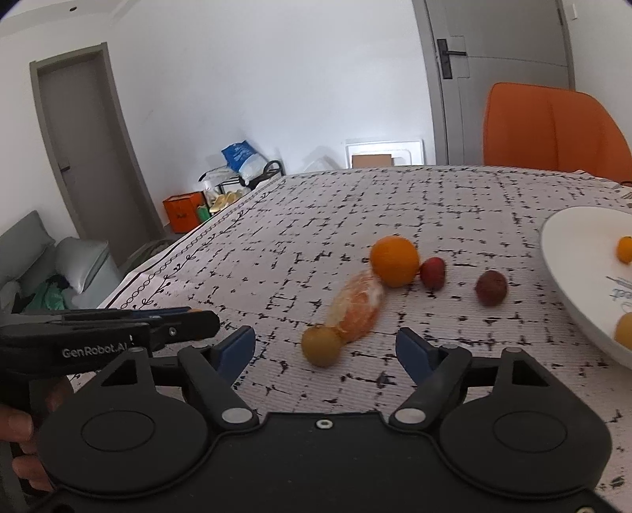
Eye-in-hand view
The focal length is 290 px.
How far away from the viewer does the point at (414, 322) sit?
0.197 metres
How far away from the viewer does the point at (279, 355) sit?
0.196 metres
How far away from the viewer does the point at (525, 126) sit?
0.538 metres
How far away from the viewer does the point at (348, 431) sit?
0.053 metres
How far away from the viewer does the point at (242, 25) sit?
1.418 metres
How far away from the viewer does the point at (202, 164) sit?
2.180 metres
